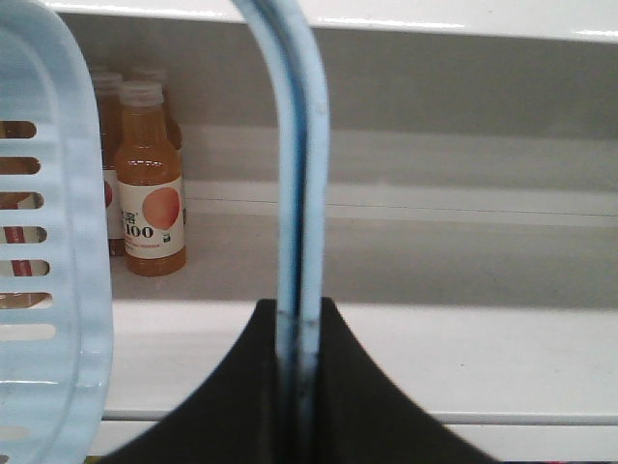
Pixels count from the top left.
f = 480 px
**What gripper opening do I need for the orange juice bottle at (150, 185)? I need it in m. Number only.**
0.063

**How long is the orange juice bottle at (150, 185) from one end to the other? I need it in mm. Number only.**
206

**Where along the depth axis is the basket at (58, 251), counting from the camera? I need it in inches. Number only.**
9.8

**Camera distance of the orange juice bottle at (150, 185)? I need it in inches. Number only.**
19.4

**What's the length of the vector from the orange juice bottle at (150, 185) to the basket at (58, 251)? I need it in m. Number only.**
0.251

